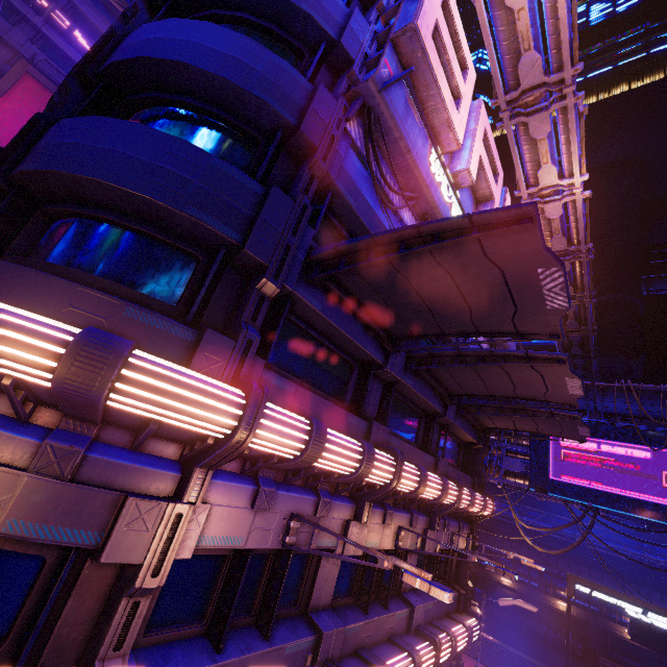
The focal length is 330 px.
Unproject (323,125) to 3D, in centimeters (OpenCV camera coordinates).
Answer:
(-21, -448, 718)

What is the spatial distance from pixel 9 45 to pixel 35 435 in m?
39.3

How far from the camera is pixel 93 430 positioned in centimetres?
447

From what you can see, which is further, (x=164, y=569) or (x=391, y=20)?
(x=391, y=20)

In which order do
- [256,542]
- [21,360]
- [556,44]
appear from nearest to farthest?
[21,360] < [256,542] < [556,44]

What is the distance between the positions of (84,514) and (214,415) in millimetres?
1880

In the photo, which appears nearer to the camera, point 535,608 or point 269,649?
point 269,649

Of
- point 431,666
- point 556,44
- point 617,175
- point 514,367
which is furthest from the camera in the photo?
point 617,175

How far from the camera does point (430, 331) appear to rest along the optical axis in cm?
875

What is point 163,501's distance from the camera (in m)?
4.55

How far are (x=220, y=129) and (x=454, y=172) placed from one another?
7.16 metres

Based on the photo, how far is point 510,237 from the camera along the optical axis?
5031mm

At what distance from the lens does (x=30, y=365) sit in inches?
146

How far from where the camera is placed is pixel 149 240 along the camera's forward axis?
5.80 meters

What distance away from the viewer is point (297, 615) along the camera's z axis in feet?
24.9

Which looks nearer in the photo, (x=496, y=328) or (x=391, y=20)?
(x=496, y=328)

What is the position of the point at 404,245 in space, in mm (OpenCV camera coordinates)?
(1234, -1522, 5766)

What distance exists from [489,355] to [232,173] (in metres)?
7.65

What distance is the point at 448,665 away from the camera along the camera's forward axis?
43.5 feet

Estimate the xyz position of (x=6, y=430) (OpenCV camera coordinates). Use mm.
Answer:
(-4030, 1202, 4113)

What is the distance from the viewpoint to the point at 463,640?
39.6ft

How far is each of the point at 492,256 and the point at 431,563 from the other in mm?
12710

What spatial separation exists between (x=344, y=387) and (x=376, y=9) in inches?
409
